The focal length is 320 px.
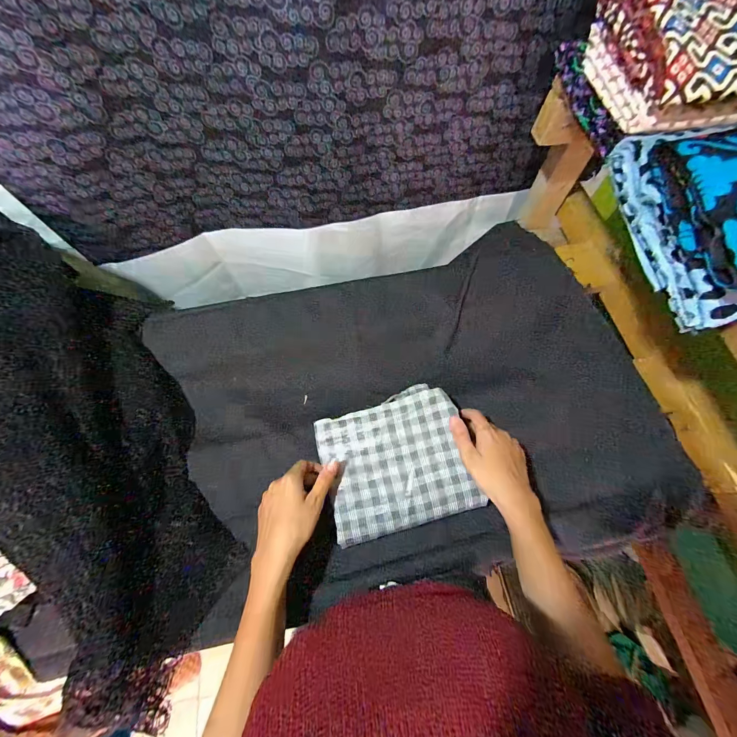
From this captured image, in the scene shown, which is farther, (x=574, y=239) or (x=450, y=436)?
(x=574, y=239)

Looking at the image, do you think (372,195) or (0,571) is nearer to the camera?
(0,571)

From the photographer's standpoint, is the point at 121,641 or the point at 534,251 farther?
the point at 534,251

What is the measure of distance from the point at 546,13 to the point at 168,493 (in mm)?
805

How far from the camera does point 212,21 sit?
1.214ft

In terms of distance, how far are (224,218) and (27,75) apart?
0.28m

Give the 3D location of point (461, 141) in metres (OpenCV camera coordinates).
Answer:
(0.161, -0.396, 0.552)

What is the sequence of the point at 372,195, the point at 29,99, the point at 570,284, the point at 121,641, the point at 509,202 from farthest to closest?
the point at 509,202 → the point at 372,195 → the point at 570,284 → the point at 29,99 → the point at 121,641

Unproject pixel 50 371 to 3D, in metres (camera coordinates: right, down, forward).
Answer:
(-0.383, 0.003, 0.381)

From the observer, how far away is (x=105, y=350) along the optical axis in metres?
0.46

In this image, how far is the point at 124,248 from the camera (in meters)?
0.62

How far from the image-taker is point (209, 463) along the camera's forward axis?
0.46 metres

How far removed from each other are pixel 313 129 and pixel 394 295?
28.2 cm

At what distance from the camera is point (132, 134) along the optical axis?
1.528ft

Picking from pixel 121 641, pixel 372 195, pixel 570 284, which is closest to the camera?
pixel 121 641

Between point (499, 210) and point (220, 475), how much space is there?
30.66 inches

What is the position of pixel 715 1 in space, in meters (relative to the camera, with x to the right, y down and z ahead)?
(0.337, -0.355, 0.307)

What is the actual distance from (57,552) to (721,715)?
746mm

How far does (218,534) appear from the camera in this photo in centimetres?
42.6

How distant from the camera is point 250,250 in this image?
0.71 metres

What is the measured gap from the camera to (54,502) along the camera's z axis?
1.083 ft

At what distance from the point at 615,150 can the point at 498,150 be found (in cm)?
32.2

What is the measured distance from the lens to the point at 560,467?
0.49 meters
